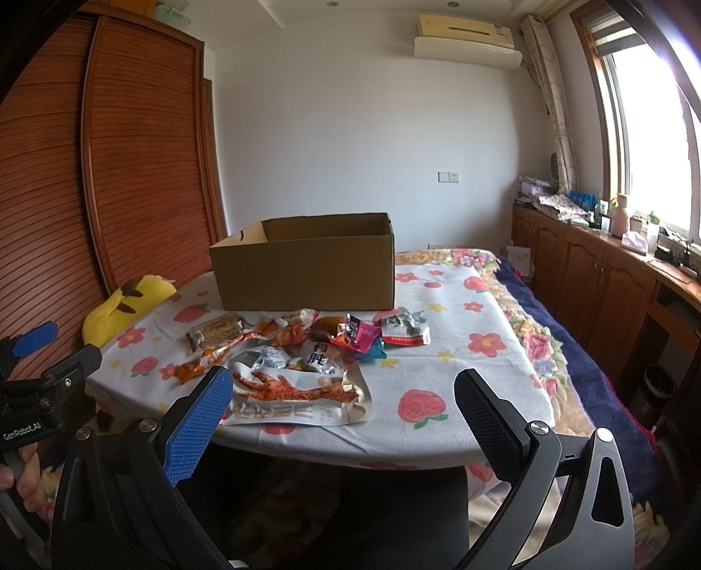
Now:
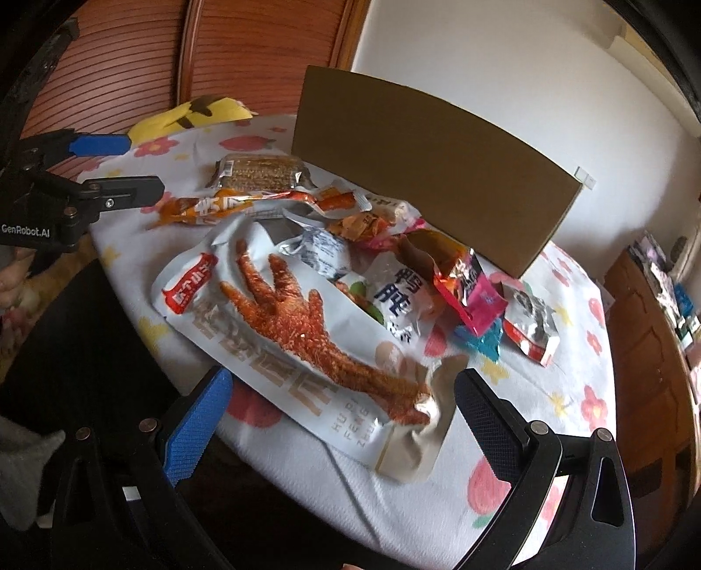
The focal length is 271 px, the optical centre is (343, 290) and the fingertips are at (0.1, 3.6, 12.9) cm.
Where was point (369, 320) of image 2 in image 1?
[309, 374]
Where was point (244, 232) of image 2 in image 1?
[233, 368]
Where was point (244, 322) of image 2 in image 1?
[260, 401]
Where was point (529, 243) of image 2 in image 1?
[384, 287]
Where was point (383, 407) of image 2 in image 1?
[334, 399]
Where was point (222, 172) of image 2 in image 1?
[198, 340]
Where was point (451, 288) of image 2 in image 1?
[342, 339]
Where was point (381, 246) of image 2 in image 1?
[301, 339]
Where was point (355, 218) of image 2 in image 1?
[282, 332]
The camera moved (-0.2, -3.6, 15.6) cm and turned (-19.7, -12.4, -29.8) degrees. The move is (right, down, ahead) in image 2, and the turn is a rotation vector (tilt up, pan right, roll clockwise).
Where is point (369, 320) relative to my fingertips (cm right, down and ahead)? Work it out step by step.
Match in image 1: (309, 374)
Lens distortion: small
Corrected for the turn = (309, 374) rotated by (19.7, 12.4, 29.8) degrees = (354, 270)
Parallax in y = 270 - 320 = -50 px
Pixels from centre = 270 - 290 = -20 px
Depth = (focal length * move down - pixels from centre * move ahead) / parallax = (271 * (-3.6) - (-20) * 15.6) / (-50) = (-975.6 - (-312)) / (-50) = -663.6 / (-50) = 13.3 cm
Right of the camera = (x - centre x) * depth / focal length = (369 - 343) * 13.3 / 271 = 1.3 cm
Down from the camera = (y - centre y) * depth / focal length = (320 - 290) * 13.3 / 271 = 1.5 cm
Offset = (right, down, depth) - fingertips = (1.3, 1.5, 13.3) - (0.1, 3.6, 12.9) = (1.2, -2.1, 0.4) cm
Between the fingers? no
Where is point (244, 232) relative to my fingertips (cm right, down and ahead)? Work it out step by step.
Match in image 1: (233, 368)
Lens distortion: too large to triangulate
Depth by eye: about 13.0 cm
Right of the camera: about -5.1 cm
Down from the camera: about -3.0 cm
Offset = (right, down, depth) - fingertips = (-5.1, -3.0, 13.0) - (0.1, 3.6, 12.9) = (-5.2, -6.6, 0.1) cm
Between the fingers? no
